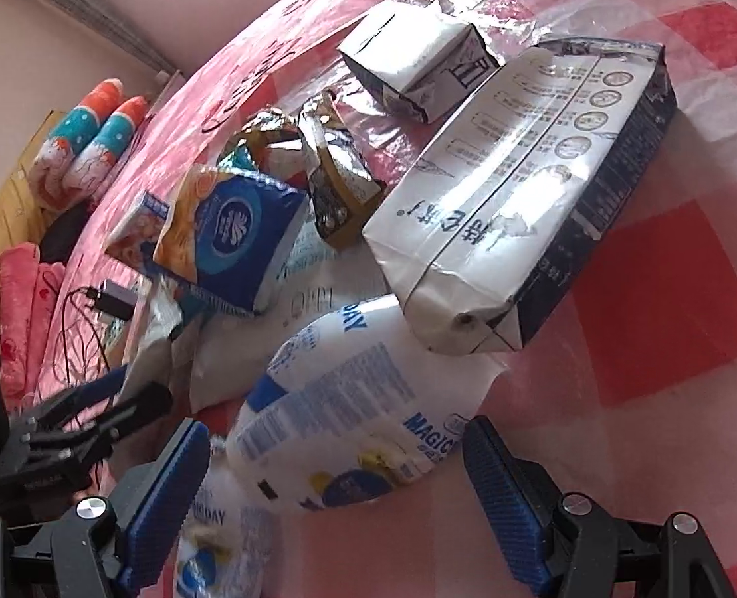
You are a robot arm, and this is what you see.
Between the surface at (61,152) and the surface at (98,457), the distance is 202.7 centimeters.
The distance separating the surface at (480,175) and the surface at (533,269) is roughly 4.2 centimeters.
Taking depth into account, the surface at (462,173) and the surface at (559,518) are 10.8 centimeters apart.
Looking through the camera, the surface at (533,269) is about 10.2 centimeters away.
Of the surface at (480,175) and the surface at (98,457), the more remote from the camera is the surface at (98,457).
From the camera's viewpoint, the closer of the surface at (61,152) and the surface at (389,522) is the surface at (389,522).
The distance between the lens and the surface at (559,518) is 6.6 centimeters.
The surface at (462,173) sits 13.2 centimeters from the camera.
